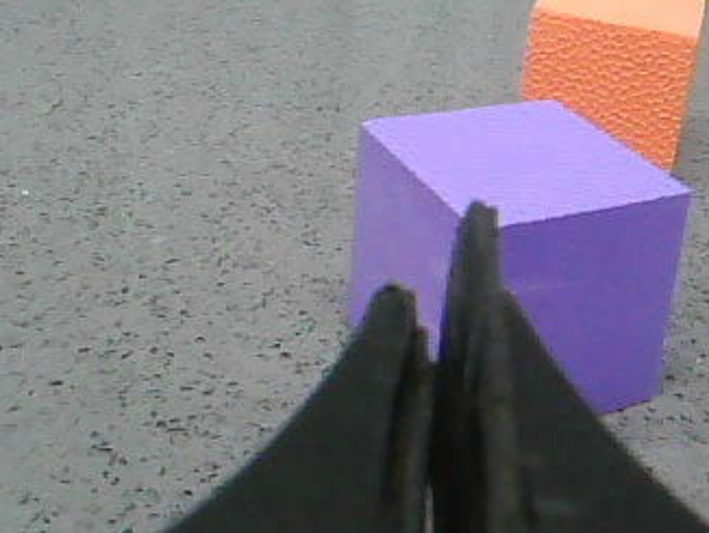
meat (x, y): not in the image
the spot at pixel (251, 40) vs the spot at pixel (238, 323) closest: the spot at pixel (238, 323)
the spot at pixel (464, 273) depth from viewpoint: 4.7 in
